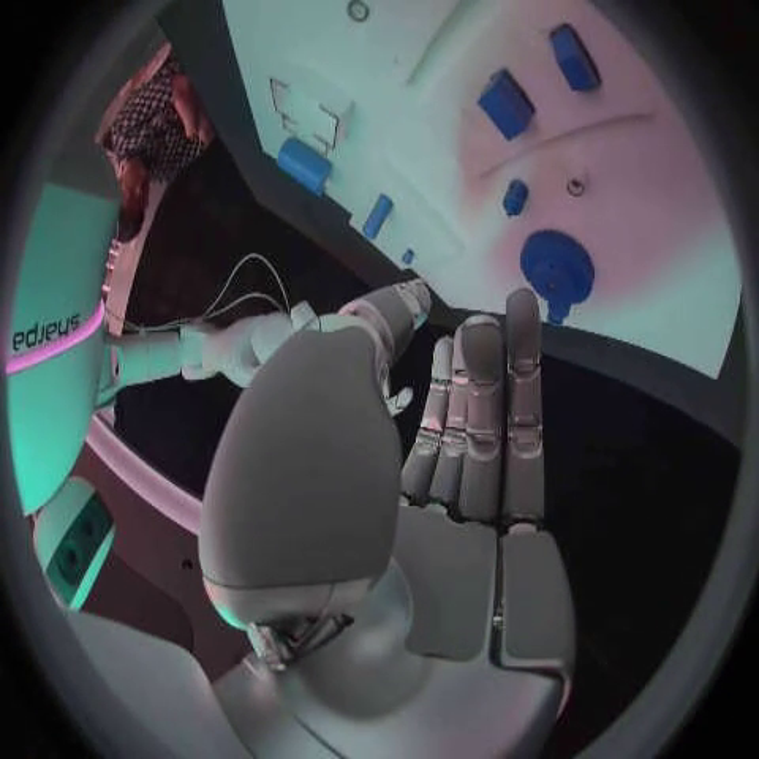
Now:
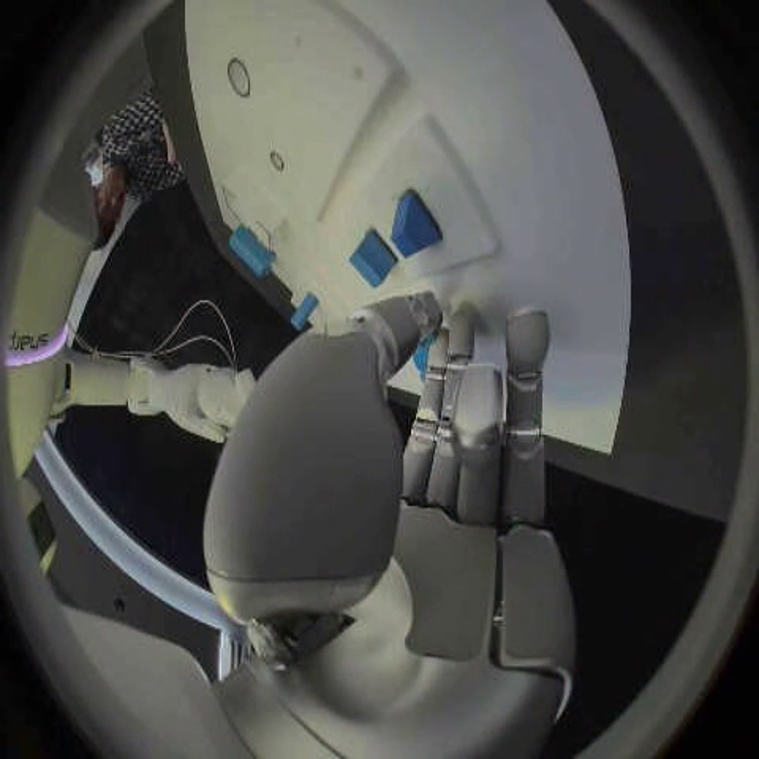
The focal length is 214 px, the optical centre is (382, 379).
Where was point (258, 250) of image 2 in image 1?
[312, 161]
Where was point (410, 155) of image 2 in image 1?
out of view
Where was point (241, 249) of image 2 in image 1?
[290, 165]
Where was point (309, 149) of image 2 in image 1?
out of view
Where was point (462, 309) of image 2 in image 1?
[602, 182]
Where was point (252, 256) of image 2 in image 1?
[304, 171]
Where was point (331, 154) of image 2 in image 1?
out of view
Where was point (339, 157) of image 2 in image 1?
out of view
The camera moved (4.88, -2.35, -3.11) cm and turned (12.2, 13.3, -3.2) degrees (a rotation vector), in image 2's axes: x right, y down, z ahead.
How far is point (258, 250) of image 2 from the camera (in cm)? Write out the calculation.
Match in image 1: (312, 161)
Lens distortion: too large to triangulate
Estimated depth ≈ 23.3 cm
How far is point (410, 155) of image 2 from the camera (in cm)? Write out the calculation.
Match in image 1: out of view, so can't triangulate
Estimated depth ≈ 6.9 cm
